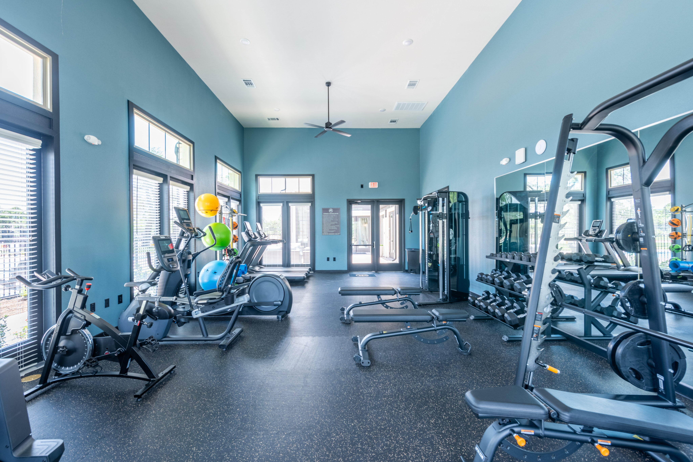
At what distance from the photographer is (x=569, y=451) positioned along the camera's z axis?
1.22 m

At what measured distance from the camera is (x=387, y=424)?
1684mm

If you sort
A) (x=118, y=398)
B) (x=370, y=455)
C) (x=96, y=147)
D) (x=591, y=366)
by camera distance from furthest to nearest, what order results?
1. (x=96, y=147)
2. (x=591, y=366)
3. (x=118, y=398)
4. (x=370, y=455)

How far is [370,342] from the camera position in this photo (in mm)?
2955

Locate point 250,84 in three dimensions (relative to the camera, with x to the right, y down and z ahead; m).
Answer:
(-1.93, -2.93, 5.36)

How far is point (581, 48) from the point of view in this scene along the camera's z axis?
8.64 ft

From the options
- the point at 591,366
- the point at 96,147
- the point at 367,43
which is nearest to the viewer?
the point at 591,366

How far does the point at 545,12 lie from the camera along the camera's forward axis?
3074 millimetres

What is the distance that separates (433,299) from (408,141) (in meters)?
4.87

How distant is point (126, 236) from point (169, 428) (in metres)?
2.60

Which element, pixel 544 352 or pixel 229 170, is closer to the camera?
pixel 544 352

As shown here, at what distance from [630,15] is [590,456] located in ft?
10.6

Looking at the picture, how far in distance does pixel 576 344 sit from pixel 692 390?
3.11 feet

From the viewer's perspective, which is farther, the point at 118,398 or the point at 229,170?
the point at 229,170

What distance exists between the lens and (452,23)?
147 inches

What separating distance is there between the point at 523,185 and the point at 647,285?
2162 millimetres

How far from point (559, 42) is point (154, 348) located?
538 cm

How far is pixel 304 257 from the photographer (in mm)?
7789

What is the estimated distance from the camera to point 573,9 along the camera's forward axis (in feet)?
8.89

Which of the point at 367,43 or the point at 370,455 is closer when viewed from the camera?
the point at 370,455

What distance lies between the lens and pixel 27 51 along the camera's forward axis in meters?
2.31

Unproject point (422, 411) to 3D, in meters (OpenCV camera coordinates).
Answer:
(0.51, 1.22, 1.80)

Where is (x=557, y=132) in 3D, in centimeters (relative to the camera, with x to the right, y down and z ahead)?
(232, -109, 294)
